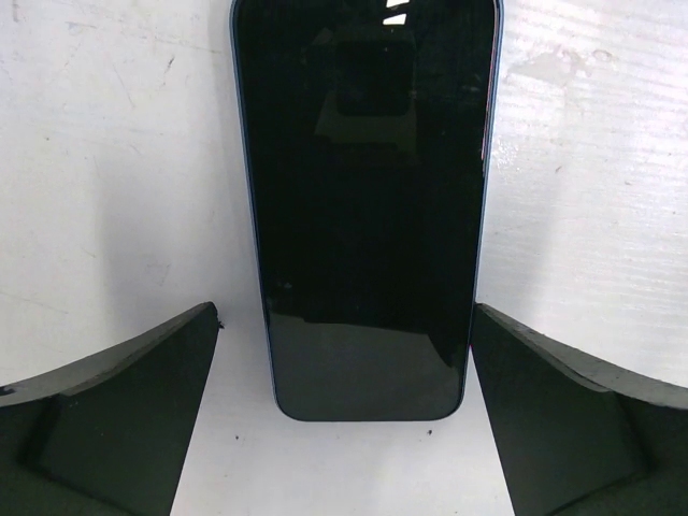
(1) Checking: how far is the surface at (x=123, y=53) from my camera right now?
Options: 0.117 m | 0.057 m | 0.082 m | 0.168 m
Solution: 0.117 m
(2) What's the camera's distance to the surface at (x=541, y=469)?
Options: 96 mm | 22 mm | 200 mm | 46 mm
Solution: 96 mm
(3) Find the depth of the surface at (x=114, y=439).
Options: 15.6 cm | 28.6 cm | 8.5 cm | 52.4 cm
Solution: 8.5 cm
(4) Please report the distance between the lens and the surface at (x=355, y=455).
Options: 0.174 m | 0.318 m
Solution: 0.174 m
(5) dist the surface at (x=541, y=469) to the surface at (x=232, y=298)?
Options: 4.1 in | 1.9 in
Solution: 4.1 in
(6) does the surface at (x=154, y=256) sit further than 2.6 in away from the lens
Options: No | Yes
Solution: Yes
